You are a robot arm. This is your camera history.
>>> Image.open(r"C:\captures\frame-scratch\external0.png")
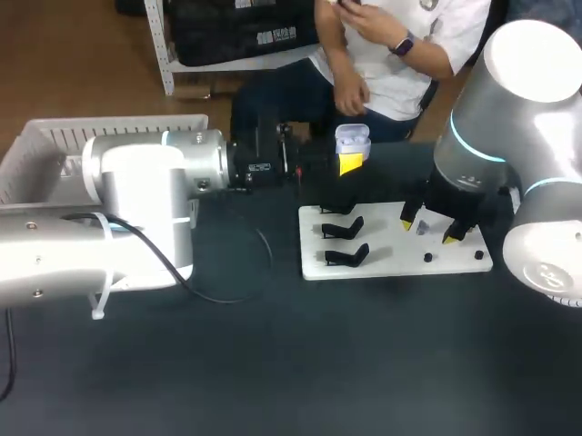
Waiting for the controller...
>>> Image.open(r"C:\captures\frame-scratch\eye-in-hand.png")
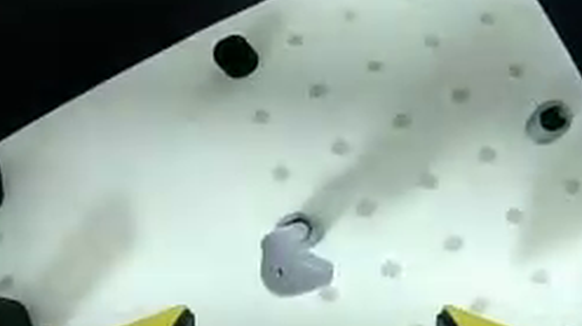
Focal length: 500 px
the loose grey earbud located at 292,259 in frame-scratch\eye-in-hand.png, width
1.4 cm
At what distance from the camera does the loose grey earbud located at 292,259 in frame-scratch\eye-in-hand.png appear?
11.6 cm
